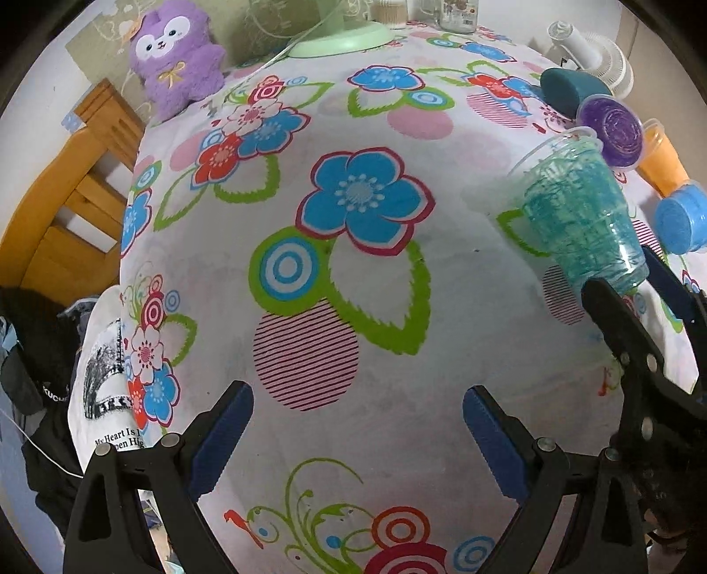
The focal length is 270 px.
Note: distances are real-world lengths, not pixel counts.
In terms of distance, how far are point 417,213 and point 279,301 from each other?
3.83 inches

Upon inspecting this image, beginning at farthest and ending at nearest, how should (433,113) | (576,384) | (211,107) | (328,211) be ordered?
(211,107) > (433,113) > (328,211) > (576,384)

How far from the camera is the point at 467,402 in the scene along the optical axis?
0.11 m

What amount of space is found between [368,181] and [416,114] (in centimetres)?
9.3

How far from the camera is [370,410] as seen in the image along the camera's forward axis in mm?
126

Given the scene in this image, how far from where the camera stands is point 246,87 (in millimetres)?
250

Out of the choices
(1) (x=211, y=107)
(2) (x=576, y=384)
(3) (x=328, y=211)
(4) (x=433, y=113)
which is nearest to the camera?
(2) (x=576, y=384)

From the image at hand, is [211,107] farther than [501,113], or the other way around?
[211,107]

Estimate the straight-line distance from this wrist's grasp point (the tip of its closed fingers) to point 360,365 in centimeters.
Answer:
0.7

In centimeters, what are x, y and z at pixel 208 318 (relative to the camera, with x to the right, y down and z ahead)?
(-9.3, 0.7, 15.2)

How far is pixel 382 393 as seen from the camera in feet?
0.42

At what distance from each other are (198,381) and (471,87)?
0.36 m

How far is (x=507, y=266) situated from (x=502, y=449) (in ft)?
0.34

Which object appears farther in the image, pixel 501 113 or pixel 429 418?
pixel 501 113

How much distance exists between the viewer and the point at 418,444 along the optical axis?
118mm

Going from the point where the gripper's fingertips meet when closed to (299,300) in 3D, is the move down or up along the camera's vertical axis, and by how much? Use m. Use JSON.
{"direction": "up", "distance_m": 0.038}

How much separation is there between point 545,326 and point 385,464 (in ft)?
0.37

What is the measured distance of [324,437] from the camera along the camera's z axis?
0.12 meters

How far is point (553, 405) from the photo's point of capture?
112mm

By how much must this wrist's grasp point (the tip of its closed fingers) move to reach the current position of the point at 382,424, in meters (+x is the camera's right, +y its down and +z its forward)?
(0.013, 0.022, -0.007)

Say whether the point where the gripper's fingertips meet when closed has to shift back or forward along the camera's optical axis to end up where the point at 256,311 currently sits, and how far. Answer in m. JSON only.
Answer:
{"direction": "forward", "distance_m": 0.019}

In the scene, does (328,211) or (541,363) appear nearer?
(541,363)

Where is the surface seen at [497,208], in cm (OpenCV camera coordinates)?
(9.1, -6.4, 14.9)

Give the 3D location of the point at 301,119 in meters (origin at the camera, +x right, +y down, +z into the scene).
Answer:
(-0.050, -0.171, 0.201)

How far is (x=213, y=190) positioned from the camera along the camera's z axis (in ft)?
0.61

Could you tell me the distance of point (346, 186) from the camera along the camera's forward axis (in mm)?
168

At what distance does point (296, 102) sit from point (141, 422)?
1.039 ft
